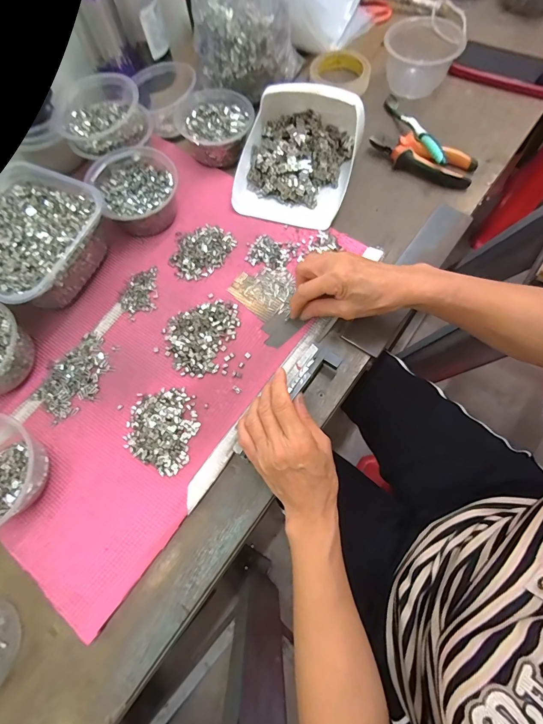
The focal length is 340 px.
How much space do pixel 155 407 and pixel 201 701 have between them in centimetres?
87.1

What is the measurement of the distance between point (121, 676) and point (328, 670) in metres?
0.19

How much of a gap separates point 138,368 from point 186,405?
3.10 inches

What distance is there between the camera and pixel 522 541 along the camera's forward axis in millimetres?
279

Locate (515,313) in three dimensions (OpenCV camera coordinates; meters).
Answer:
(0.238, -0.047, 0.334)

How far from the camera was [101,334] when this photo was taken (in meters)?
0.43

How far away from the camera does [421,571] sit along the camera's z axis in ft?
1.28

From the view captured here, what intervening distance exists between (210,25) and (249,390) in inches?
19.33

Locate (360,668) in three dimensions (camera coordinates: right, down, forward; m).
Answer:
(0.076, 0.262, 0.294)

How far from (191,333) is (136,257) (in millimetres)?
149

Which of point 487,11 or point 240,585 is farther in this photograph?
point 240,585

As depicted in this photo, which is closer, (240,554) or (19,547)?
(19,547)

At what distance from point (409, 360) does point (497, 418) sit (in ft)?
1.64

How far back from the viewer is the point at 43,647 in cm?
32.8

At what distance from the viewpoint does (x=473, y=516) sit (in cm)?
40.1

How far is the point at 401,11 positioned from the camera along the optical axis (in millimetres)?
637

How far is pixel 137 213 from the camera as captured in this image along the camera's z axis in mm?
432

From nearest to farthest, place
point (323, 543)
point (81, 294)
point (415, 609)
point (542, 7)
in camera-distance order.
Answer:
point (323, 543) < point (415, 609) < point (81, 294) < point (542, 7)

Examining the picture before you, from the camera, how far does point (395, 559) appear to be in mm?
485

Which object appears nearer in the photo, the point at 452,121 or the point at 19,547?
the point at 19,547

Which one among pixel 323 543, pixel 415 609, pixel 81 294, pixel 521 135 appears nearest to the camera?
pixel 323 543

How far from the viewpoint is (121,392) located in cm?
40.4

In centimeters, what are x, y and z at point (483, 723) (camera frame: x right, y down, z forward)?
(12.1, 20.6, 19.5)
